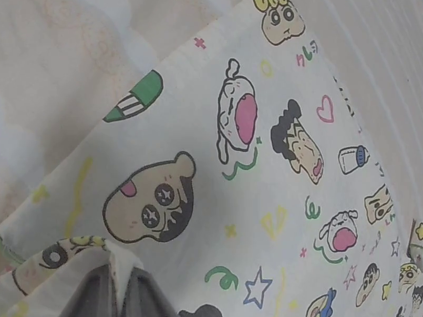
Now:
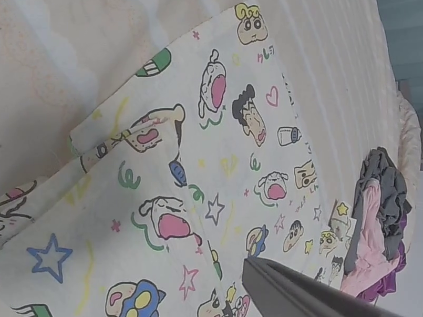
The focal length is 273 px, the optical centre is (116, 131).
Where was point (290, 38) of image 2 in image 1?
[334, 28]
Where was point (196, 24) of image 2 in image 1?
[198, 28]
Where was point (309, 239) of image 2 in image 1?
[386, 282]
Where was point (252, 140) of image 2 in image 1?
[305, 178]
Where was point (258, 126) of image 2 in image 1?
[311, 156]
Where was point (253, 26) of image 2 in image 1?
[282, 18]
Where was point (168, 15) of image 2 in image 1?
[152, 22]
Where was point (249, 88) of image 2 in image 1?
[292, 104]
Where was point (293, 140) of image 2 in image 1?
[360, 162]
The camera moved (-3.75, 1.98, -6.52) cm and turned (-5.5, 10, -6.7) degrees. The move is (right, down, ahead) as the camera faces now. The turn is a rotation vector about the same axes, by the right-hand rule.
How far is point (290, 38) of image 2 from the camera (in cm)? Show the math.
In image 1: (334, 28)
Lens distortion: too large to triangulate
Depth ≈ 30.6 cm
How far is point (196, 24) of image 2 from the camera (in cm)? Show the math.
In image 1: (198, 28)
Lens distortion: too large to triangulate
Depth ≈ 21.6 cm
